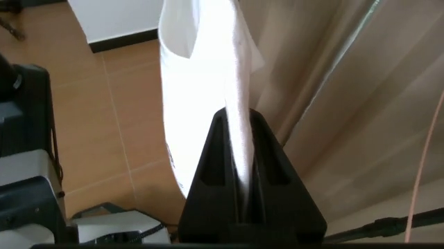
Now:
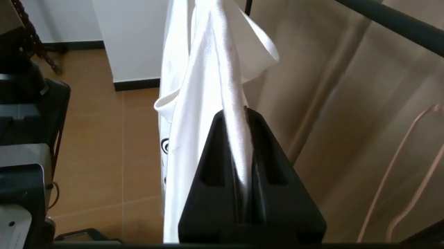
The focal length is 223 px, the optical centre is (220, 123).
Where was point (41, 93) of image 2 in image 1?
[16, 87]
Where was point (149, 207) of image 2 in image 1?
[157, 172]
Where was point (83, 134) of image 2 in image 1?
[70, 106]
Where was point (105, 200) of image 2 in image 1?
[111, 171]
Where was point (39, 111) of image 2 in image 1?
[20, 109]
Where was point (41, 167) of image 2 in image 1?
[46, 177]
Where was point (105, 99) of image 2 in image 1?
[84, 64]
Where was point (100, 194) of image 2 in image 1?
[104, 165]
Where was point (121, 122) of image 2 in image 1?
[107, 88]
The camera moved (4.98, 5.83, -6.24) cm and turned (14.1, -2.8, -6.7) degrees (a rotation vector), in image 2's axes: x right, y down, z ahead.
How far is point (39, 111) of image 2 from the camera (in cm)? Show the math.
Same point in image 1: (20, 109)
Lens distortion: small
Without the rotation = (20, 109) rotated by (-14.1, 2.8, 6.7) degrees = (38, 142)
Parallax in y = 142 − 111 = 31 px
Pixels from centre = 142 − 123 = 19 px
Depth = (focal length × move down − pixels from centre × move ahead) ÷ parallax = (223 × 5.83 − 19 × (-6.24)) ÷ 31 = (1300.09 − (-118.56)) ÷ 31 = 1418.65 ÷ 31 = 45.8 cm
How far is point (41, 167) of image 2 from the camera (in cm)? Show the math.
Same point in image 1: (46, 177)
Lens distortion: small
Without the rotation = (46, 177) rotated by (-14.1, 2.8, 6.7) degrees = (41, 214)
Parallax in y = 214 − 167 = 47 px
Pixels from centre = 214 − 123 = 91 px
Depth = (focal length × move down − pixels from centre × move ahead) ÷ parallax = (223 × 5.83 − 91 × (-6.24)) ÷ 47 = (1300.09 − (-567.84)) ÷ 47 = 1867.93 ÷ 47 = 39.7 cm
